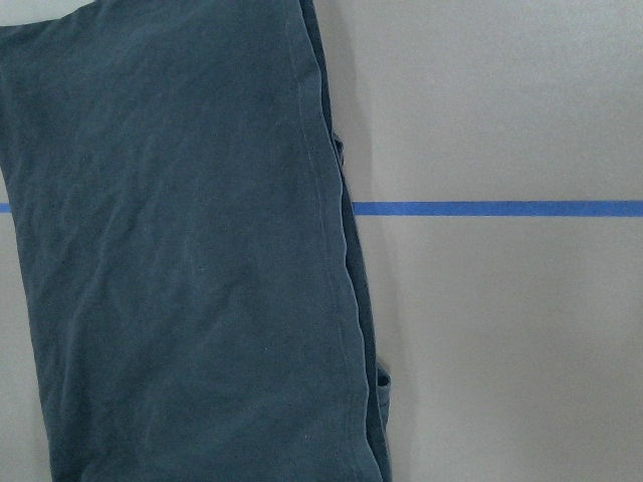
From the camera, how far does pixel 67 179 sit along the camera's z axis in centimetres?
44.4

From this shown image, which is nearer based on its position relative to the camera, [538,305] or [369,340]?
[538,305]

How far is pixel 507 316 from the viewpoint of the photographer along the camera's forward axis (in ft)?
1.01

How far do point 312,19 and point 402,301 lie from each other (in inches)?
8.65

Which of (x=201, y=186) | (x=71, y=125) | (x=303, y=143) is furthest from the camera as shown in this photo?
(x=71, y=125)

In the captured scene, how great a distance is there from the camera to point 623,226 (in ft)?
0.93

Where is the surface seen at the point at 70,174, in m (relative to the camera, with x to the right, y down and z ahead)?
(-0.241, -0.062, 0.443)

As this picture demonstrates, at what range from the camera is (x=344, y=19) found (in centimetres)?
34.5

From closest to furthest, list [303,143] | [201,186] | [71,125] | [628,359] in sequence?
1. [628,359]
2. [303,143]
3. [201,186]
4. [71,125]

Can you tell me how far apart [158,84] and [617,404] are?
42.0 cm

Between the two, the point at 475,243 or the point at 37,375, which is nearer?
the point at 475,243

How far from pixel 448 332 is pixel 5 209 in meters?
0.46

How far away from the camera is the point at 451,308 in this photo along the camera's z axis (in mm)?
320

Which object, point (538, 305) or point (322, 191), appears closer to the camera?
point (538, 305)

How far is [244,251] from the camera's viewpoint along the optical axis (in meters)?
0.37

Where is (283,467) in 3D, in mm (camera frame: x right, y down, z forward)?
(-31, 179, 364)

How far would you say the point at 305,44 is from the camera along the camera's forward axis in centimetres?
34.5

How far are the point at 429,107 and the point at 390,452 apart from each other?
0.25 meters

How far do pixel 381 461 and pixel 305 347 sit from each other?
0.314 feet

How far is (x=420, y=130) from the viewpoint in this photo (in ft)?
1.07

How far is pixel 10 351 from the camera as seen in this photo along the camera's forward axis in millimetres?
485

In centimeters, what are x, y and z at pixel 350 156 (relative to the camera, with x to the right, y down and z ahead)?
(2.0, -6.2, 34.5)

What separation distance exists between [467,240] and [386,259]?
2.29 inches
